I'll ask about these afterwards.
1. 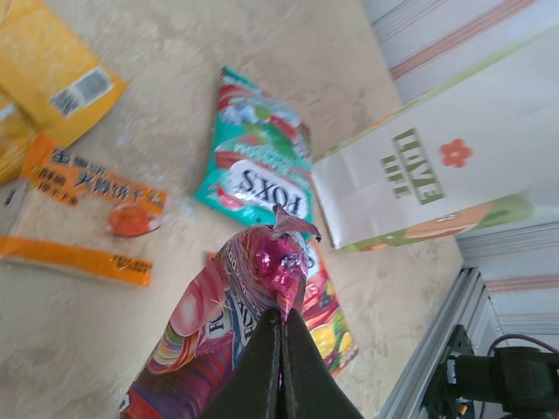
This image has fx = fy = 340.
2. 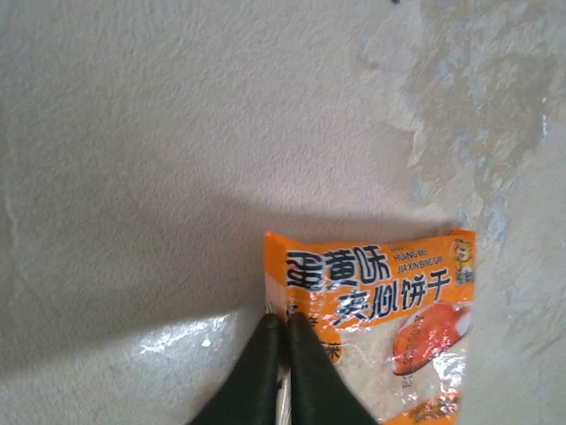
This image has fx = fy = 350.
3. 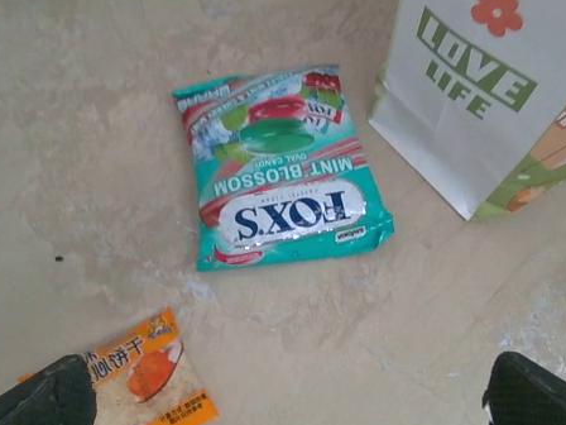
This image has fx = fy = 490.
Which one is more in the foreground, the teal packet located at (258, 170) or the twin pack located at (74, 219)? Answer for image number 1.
twin pack

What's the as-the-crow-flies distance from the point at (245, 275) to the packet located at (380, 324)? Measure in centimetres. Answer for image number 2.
4.3

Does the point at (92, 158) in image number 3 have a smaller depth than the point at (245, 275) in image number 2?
No

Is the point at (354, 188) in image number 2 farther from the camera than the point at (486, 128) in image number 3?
No

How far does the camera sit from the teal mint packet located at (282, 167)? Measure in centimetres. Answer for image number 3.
33.3

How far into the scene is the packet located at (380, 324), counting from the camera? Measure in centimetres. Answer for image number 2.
10.3

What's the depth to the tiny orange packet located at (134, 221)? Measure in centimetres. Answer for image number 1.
24.0

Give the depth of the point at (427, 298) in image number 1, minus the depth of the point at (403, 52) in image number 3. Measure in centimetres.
25.0

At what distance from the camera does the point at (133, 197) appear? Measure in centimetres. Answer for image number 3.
36.3

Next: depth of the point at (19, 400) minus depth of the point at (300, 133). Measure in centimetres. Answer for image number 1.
-19.1

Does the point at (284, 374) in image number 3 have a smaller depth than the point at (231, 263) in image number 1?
No

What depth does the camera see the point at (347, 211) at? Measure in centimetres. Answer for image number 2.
11.1

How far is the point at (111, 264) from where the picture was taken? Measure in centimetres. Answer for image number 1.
22.4

